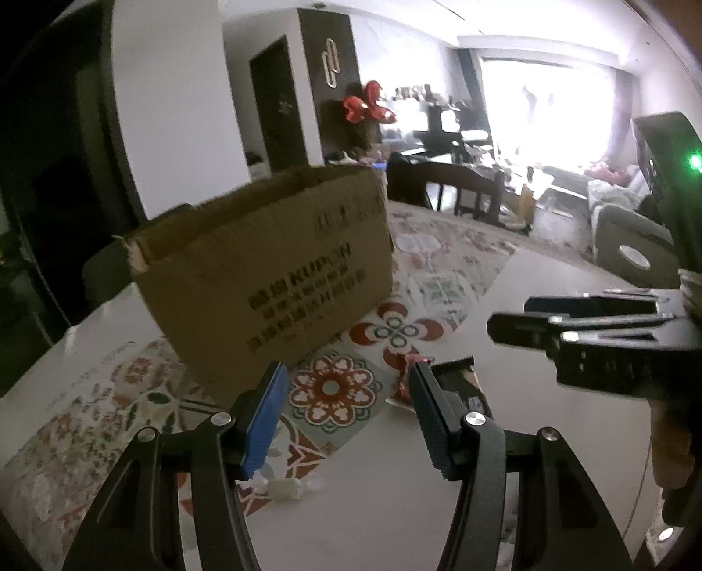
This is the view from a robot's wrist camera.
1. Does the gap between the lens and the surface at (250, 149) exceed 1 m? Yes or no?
Yes
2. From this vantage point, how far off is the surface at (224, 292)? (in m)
0.17 m
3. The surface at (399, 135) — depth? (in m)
2.82 m
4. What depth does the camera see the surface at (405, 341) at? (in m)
0.26 m
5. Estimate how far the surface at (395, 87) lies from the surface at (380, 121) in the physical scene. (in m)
0.85 m
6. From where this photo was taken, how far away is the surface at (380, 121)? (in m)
2.27 m
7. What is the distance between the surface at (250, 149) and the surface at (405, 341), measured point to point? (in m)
3.93 m
